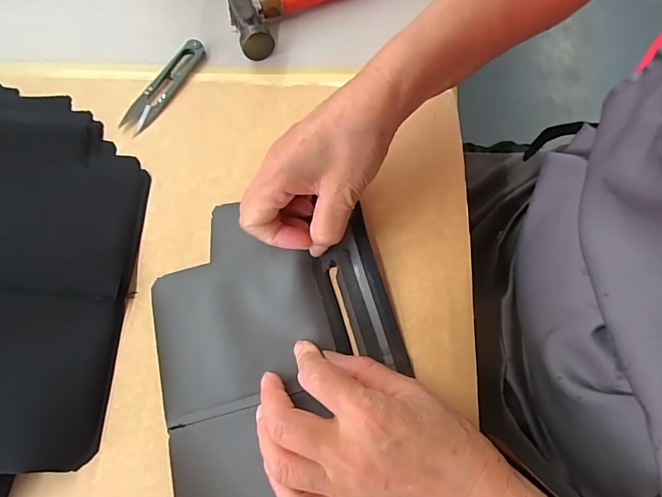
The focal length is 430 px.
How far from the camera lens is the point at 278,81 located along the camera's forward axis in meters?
0.376

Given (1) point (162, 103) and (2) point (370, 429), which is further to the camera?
(1) point (162, 103)

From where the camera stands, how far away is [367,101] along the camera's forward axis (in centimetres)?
25.5

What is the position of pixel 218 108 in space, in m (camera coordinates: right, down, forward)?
(-0.096, -0.120, 0.365)

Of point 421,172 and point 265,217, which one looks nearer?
point 265,217

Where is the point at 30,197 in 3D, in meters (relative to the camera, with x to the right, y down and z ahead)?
(-0.222, -0.038, 0.315)

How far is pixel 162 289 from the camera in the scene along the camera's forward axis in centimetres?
31.1

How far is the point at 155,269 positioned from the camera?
1.043 feet

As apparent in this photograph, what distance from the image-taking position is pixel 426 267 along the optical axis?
0.308 metres

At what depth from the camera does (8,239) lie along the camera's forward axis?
11.69 inches

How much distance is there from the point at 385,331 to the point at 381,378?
0.133 ft

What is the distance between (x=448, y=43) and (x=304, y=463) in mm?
263

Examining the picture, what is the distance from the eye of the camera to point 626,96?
0.227 meters

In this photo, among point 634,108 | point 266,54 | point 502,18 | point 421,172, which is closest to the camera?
point 634,108

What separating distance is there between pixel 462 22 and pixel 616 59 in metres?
1.272

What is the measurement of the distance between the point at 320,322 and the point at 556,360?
0.154 meters

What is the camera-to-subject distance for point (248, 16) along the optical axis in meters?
0.369

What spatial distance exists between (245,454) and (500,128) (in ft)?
4.464

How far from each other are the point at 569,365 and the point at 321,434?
0.159 metres

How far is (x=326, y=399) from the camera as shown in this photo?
238 mm

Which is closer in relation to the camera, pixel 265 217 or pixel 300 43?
pixel 265 217

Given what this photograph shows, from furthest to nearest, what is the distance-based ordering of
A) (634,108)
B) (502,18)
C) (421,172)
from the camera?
1. (421,172)
2. (502,18)
3. (634,108)

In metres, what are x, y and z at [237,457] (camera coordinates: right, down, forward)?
(-0.061, 0.136, 0.277)
